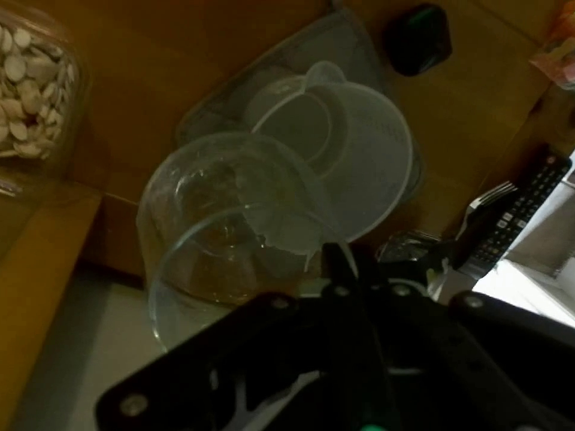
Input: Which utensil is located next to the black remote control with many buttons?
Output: A fork is next to the remote control.
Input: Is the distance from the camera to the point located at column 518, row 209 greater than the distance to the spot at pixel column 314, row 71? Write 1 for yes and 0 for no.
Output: 1
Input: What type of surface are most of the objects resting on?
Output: A brown, wood-like tabletop
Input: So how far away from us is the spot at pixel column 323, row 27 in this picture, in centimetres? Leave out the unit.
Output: 39.7
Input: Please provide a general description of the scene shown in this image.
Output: The image shows a dimly lit view from above of clear and translucent plastic vessels, with a black gripper in the foreground. A clear container of pale seeds is at the left, and a black remote control with many buttons and a fork are at the right. A small dark object lies near the top.
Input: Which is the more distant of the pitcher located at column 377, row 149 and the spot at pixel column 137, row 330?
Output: spot at pixel column 137, row 330
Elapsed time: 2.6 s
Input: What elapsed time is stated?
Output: 2.6 s
